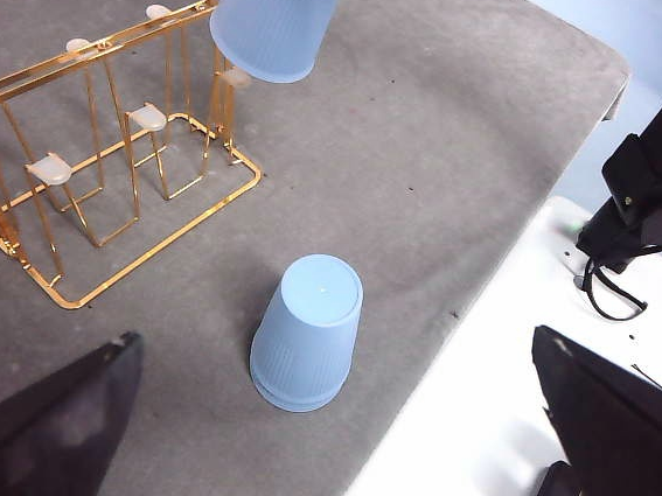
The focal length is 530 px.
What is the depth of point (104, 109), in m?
0.593
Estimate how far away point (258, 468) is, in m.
0.404
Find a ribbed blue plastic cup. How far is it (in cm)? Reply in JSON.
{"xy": [305, 337], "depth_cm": 35.5}
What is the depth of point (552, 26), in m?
0.902
